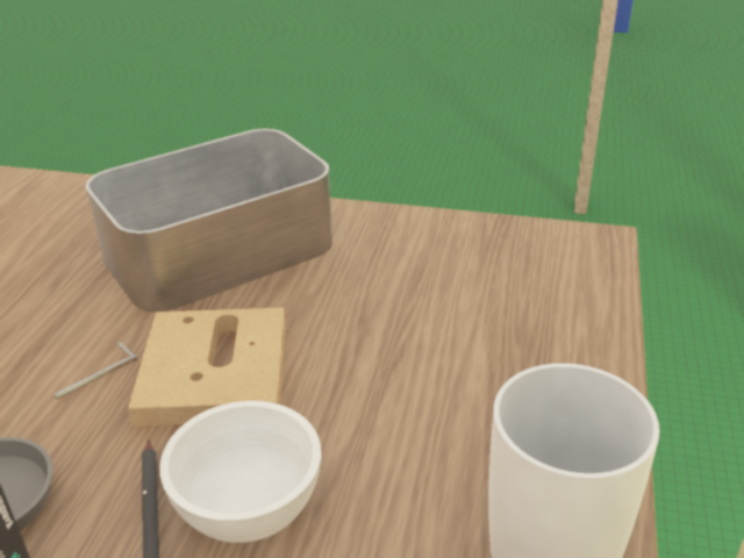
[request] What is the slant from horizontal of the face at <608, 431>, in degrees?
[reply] Approximately 89 deg
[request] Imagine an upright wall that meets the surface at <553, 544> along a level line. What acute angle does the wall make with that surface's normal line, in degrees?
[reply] Approximately 88 deg
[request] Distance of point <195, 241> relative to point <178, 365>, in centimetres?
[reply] Approximately 11.5 cm
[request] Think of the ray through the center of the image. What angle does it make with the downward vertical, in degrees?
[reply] Approximately 55 deg
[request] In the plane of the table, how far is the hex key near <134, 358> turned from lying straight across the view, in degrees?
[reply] Approximately 42 deg
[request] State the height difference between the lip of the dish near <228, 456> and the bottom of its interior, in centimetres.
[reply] Approximately 2.9 cm
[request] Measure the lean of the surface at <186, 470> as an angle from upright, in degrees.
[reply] Approximately 22 deg
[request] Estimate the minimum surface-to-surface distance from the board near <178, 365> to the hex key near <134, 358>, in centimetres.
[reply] Approximately 1.0 cm
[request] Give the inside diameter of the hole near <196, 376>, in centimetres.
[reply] Approximately 1.0 cm
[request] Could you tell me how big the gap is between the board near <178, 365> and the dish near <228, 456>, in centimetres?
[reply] Approximately 1.8 cm
